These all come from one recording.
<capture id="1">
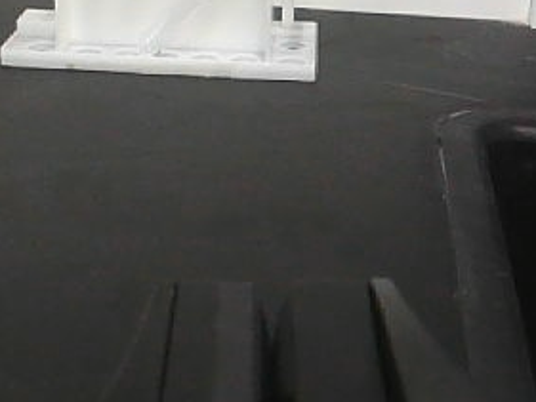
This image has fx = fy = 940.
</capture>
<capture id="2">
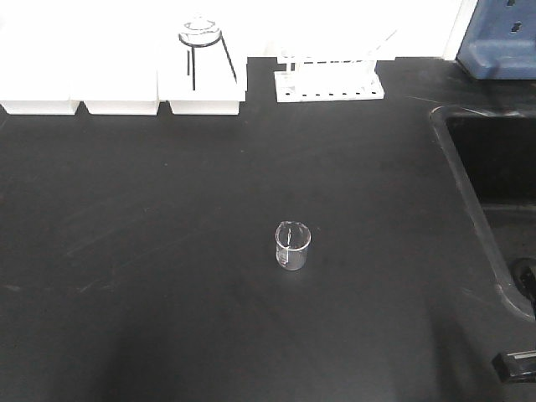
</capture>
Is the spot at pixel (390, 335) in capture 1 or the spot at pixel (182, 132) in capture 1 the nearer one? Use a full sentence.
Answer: Between the spot at pixel (182, 132) in capture 1 and the spot at pixel (390, 335) in capture 1, the nearer to the camera turns out to be the spot at pixel (390, 335) in capture 1.
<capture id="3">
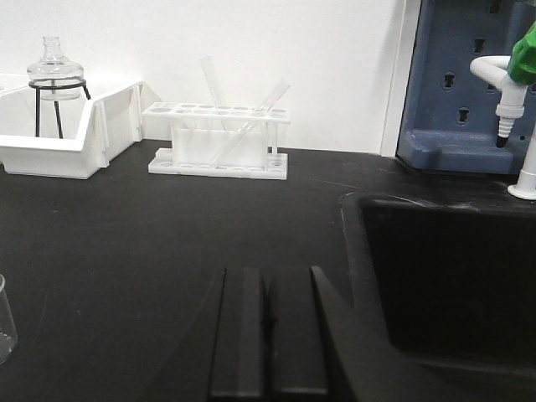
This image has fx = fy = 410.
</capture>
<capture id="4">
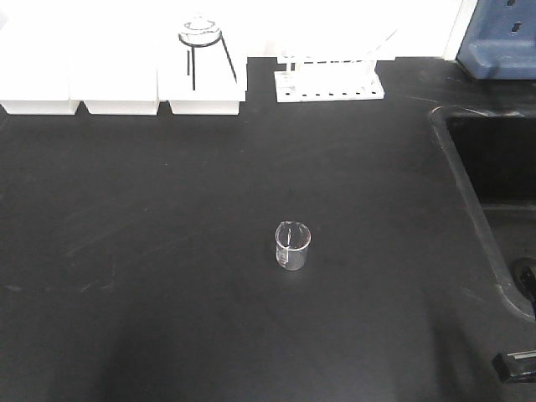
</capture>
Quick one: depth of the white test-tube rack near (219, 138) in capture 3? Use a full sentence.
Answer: From where the picture was taken, the white test-tube rack near (219, 138) in capture 3 is about 64.6 centimetres away.
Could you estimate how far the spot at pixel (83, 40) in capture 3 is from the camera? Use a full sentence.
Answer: The estimated depth of the spot at pixel (83, 40) in capture 3 from the camera is 74.3 centimetres.
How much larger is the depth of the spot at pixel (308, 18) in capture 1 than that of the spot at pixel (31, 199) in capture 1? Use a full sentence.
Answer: Along the optical axis, the spot at pixel (308, 18) in capture 1 is offset behind the spot at pixel (31, 199) in capture 1 by 25.7 centimetres.
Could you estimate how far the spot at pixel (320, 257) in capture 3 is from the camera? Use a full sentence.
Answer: The picture puts the spot at pixel (320, 257) in capture 3 at a depth of 45.4 centimetres.
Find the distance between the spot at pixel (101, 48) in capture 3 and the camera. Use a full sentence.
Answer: Judging by eye, the spot at pixel (101, 48) in capture 3 is 74.6 centimetres from the camera.
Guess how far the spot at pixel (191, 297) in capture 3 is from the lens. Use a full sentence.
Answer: The camera is separated from the spot at pixel (191, 297) in capture 3 by 38.7 centimetres.
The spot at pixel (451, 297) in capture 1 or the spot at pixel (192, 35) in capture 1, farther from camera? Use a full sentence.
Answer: In terms of distance to the camera, between the spot at pixel (451, 297) in capture 1 and the spot at pixel (192, 35) in capture 1 the larger belongs to the spot at pixel (192, 35) in capture 1.
